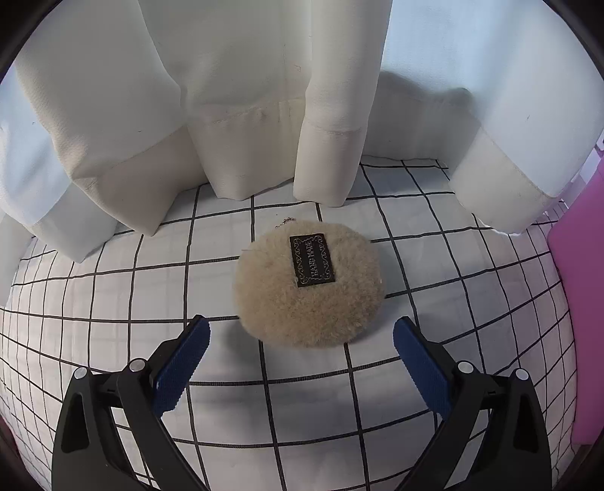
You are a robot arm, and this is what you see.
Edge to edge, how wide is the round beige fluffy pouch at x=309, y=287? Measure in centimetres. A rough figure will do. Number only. 7
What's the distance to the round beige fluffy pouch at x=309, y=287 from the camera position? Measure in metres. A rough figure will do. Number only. 0.10
